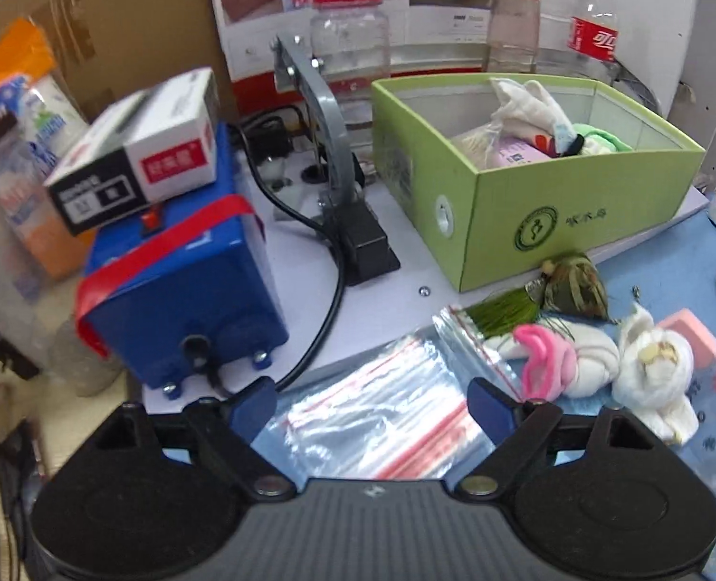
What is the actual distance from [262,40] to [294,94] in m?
0.09

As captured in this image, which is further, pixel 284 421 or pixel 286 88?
pixel 286 88

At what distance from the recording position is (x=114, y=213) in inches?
6.23

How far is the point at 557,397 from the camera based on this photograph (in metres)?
0.18

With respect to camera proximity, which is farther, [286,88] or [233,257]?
[286,88]

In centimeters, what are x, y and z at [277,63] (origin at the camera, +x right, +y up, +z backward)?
(-7.1, 19.4, -25.3)

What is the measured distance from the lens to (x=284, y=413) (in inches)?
7.25

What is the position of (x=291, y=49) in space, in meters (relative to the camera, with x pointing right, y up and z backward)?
(-0.053, 0.182, -0.219)

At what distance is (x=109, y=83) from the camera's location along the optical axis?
243mm

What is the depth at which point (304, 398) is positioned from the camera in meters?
0.19

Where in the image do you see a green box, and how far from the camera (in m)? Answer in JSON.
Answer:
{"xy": [580, 209], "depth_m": 0.187}

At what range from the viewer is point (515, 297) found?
0.21 metres

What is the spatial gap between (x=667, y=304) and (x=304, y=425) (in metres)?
0.29

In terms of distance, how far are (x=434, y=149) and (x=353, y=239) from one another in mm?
70

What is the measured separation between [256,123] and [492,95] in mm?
248

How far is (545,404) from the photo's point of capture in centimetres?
9.2

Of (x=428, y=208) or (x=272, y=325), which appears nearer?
(x=272, y=325)

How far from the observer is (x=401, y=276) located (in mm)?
224
